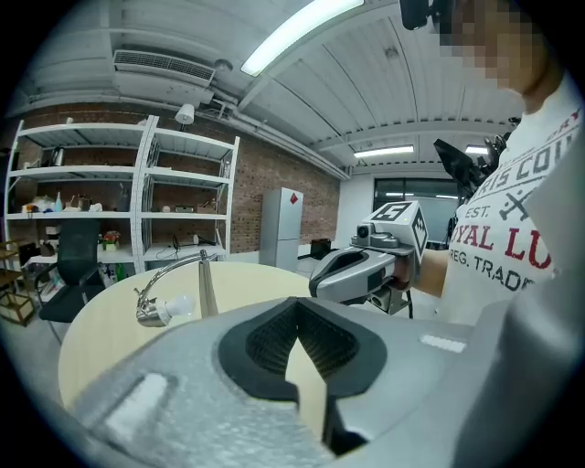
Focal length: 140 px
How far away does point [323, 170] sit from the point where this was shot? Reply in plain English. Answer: Along the camera's viewing axis, point [323, 170] is 3.549 meters out.
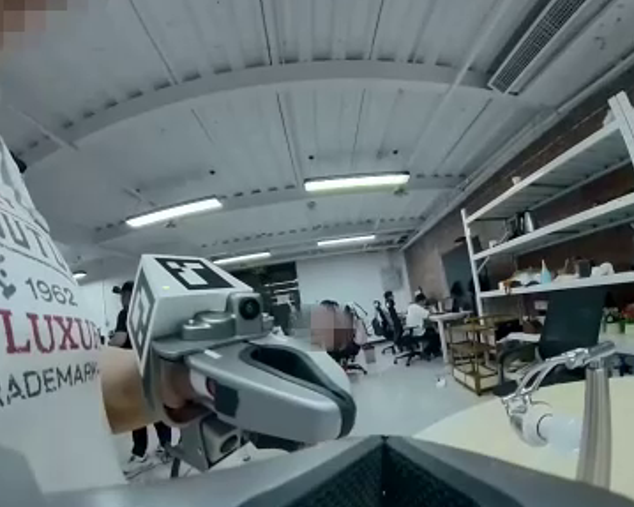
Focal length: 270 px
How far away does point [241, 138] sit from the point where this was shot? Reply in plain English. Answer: Along the camera's viewing axis, point [241, 138] is 2.607 meters out.
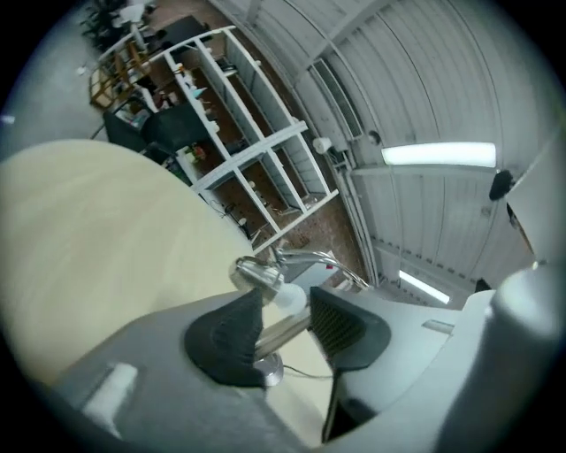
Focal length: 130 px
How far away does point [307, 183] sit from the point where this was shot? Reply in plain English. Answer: Along the camera's viewing axis, point [307, 183] is 1.970 meters out.
